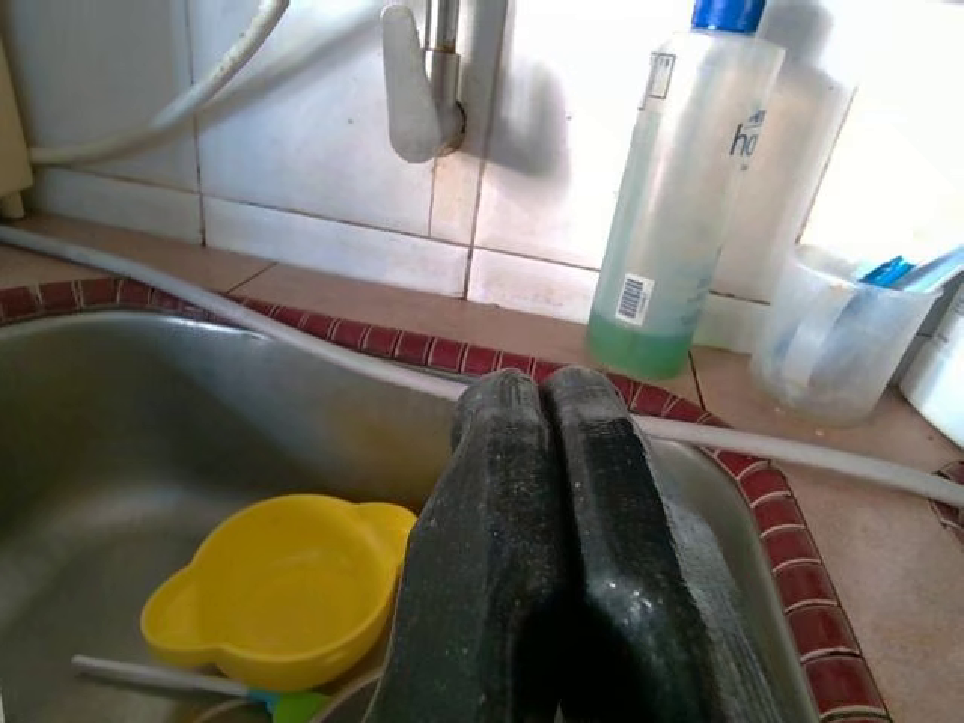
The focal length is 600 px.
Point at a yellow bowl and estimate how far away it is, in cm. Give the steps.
Pixel: (273, 595)
Opposite edges: (247, 684), (297, 494)
Size in pixels = sqrt((297 - 247)^2 + (684 - 494)^2) = 196 px
Physical size: about 10.5 cm
Depth = focal length * physical size / size in pixels = 600 * 10.5 / 196 = 32.1 cm
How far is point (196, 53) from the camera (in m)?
0.381
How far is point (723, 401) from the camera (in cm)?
33.9
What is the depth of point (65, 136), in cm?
41.9
